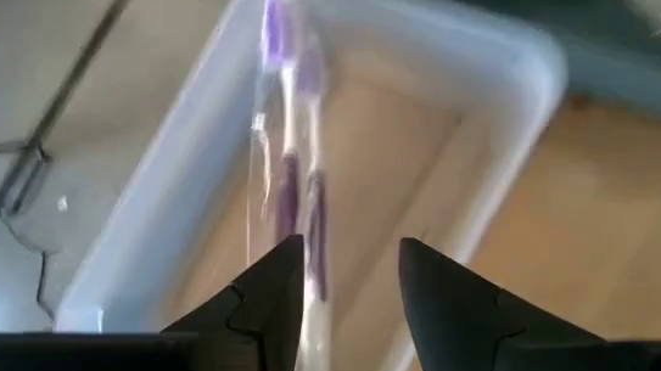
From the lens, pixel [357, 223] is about 193 mm away.
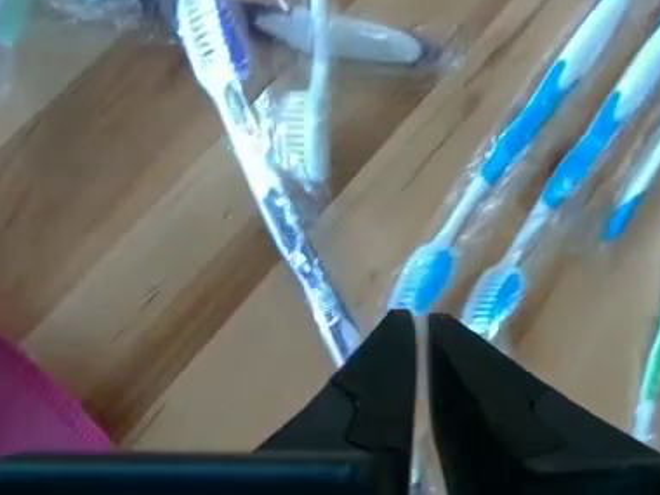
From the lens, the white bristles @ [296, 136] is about 184 mm away.
